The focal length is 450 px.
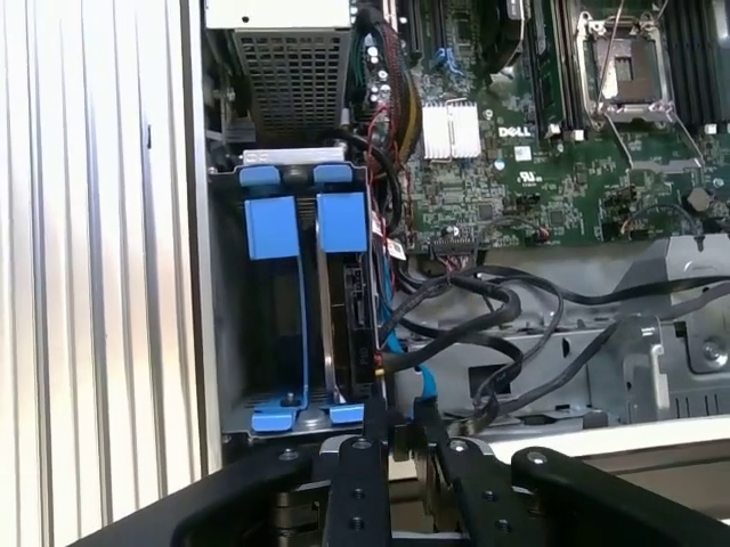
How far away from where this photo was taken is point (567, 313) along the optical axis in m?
0.352

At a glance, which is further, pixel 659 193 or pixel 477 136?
pixel 659 193

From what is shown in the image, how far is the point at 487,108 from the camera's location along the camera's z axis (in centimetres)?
35.6

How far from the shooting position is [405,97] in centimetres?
27.8

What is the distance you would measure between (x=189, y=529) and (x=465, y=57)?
0.373 m

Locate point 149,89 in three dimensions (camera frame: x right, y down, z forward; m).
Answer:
(-0.167, -0.148, 0.348)

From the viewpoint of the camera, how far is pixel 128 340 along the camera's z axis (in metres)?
0.328

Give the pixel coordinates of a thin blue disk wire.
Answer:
(428, 382)

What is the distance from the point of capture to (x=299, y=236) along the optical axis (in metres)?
0.200

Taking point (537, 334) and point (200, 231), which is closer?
point (200, 231)

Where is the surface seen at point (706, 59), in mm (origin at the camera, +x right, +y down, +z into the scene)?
(287, -184, 375)

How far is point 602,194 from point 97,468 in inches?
17.15

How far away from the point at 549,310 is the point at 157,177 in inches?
12.66

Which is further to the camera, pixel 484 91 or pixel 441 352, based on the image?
pixel 484 91

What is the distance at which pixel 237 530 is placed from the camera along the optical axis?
3.53 inches

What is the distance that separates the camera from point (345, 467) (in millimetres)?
98

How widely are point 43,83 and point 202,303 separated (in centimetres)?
28.4

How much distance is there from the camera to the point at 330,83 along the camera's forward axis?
24.4 cm
